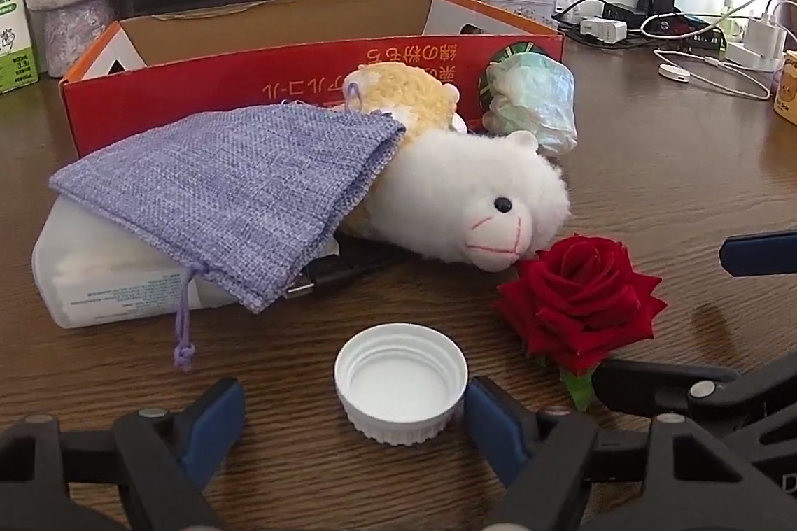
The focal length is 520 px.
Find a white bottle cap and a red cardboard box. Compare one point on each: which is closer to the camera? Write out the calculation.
White bottle cap: at (401, 384), depth ≈ 15.7 cm
Red cardboard box: at (290, 84), depth ≈ 29.4 cm
Comparison: 15.7 < 29.4
Closer to the camera: white bottle cap
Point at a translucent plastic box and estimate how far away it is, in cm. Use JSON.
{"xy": [108, 280], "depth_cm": 18.2}
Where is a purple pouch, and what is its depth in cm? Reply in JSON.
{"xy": [234, 189], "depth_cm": 18.5}
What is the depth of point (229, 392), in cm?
13.2
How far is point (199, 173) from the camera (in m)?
0.194
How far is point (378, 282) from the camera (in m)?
0.221
